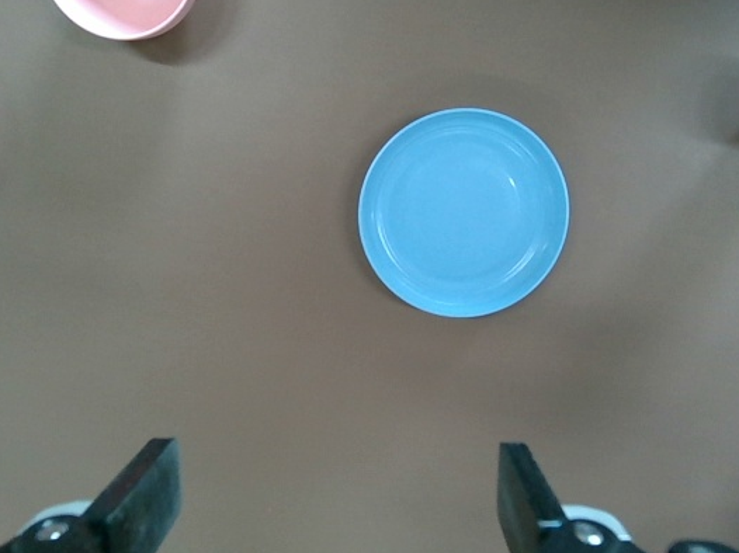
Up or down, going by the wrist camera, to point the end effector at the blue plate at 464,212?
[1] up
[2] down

[1] up

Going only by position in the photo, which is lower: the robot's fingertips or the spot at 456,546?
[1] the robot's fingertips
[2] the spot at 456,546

[2] the spot at 456,546

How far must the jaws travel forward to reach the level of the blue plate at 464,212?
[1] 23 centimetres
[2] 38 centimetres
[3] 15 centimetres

[2] 38 centimetres

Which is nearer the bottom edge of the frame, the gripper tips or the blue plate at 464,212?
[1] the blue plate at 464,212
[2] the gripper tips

[2] the gripper tips

